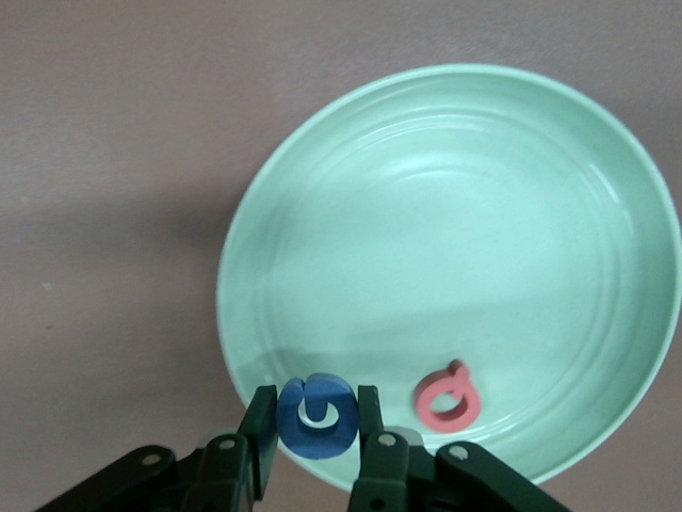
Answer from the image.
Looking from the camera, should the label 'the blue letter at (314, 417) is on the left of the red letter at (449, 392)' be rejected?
no
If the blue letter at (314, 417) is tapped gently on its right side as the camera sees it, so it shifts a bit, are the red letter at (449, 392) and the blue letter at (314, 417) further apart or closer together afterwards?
further apart
